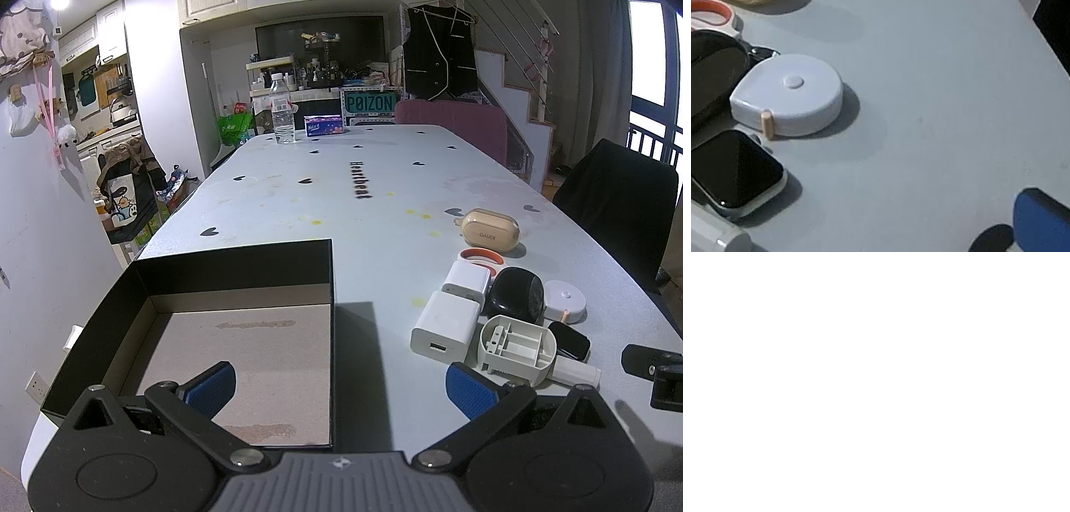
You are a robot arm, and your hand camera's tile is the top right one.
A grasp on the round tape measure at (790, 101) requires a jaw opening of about 2.2 in.
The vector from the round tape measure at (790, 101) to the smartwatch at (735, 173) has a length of 2.0 in.
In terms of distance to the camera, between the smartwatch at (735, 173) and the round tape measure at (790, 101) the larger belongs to the round tape measure.
